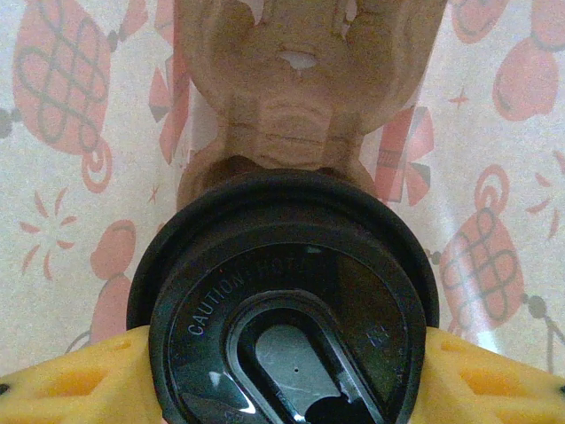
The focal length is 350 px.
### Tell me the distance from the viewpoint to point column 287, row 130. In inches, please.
4.4 inches

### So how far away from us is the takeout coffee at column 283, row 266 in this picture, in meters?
0.076 meters

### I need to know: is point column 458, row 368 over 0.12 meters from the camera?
nope

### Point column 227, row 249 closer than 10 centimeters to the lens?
yep

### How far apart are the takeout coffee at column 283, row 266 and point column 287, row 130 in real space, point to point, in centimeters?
5.2 centimeters

